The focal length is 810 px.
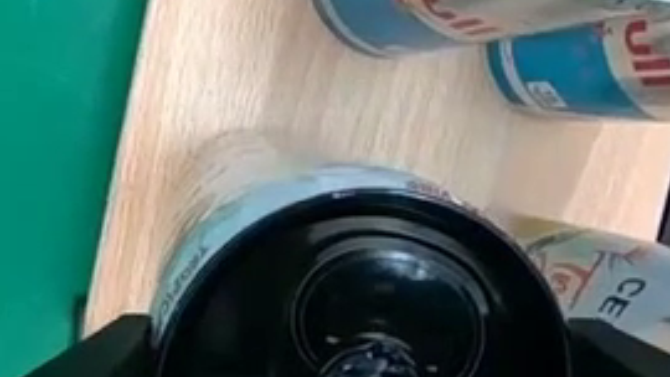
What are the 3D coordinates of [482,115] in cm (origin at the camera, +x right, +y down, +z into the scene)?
(4.9, -2.5, 27.6)

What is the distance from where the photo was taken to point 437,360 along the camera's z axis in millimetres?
105

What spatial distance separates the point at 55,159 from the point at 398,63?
123 millimetres

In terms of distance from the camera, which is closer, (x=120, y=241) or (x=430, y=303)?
(x=430, y=303)

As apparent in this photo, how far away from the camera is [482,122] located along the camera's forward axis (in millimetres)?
277

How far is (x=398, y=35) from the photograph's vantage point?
22.9cm

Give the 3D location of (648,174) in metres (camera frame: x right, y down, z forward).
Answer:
(0.113, -0.005, 0.297)

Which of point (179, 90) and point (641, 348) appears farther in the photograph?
point (179, 90)

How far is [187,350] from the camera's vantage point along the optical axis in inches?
3.94

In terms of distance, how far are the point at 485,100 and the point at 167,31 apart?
10.8 cm

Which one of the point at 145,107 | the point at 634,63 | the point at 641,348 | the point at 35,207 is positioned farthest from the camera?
the point at 35,207

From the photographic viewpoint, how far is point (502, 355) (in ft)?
0.35

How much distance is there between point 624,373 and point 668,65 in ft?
0.42

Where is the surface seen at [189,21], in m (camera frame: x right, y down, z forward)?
(-0.045, -0.051, 0.244)

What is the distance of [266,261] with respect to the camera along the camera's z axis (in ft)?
0.33

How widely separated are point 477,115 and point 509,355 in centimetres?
17.7

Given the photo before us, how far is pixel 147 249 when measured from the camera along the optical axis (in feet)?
0.80

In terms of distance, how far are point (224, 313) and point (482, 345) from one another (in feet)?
0.11

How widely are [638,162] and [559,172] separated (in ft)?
0.10

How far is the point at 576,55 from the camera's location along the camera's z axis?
227 millimetres

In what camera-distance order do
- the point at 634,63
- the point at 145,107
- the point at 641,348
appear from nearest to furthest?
the point at 641,348
the point at 634,63
the point at 145,107

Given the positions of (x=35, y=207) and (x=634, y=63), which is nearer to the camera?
(x=634, y=63)

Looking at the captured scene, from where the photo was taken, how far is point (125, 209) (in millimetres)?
242
